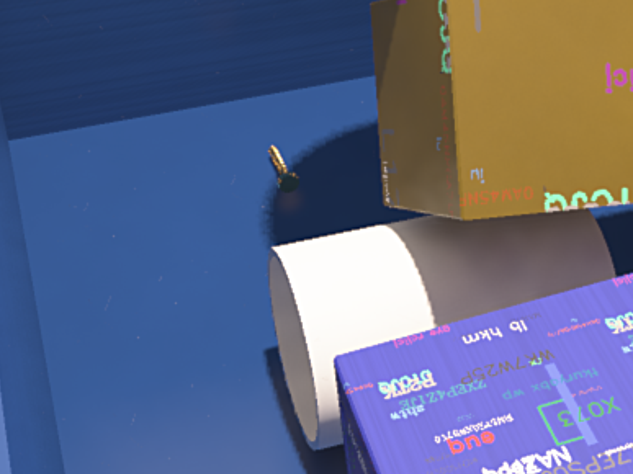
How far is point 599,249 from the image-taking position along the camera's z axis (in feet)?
1.58

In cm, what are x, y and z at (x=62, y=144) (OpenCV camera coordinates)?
(-11.7, -4.3, 66.5)

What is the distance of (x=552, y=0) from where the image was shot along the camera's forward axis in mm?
423

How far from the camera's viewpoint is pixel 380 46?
480 mm

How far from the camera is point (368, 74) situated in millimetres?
698

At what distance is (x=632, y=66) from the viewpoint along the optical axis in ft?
1.42

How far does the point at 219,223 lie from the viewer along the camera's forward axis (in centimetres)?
61.3

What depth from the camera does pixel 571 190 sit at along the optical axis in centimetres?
43.0

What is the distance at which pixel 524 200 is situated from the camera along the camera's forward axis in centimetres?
42.6

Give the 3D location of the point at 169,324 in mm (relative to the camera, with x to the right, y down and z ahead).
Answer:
(-58, 34, 564)

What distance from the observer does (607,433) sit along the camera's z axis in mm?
336

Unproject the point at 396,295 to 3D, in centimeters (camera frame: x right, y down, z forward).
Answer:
(2.7, 1.9, 47.0)
